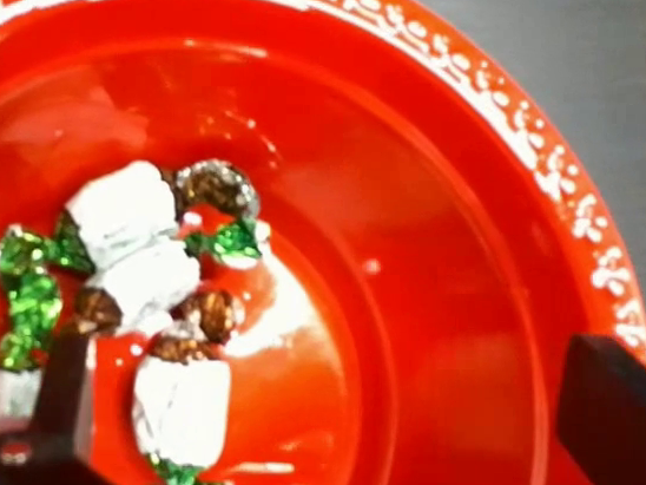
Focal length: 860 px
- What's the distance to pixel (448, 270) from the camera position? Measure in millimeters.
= 193
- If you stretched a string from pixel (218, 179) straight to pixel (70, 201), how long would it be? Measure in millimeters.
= 33
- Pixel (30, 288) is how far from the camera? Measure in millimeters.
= 167
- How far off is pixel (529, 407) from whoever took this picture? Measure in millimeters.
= 189
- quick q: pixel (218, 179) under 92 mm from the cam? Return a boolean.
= false
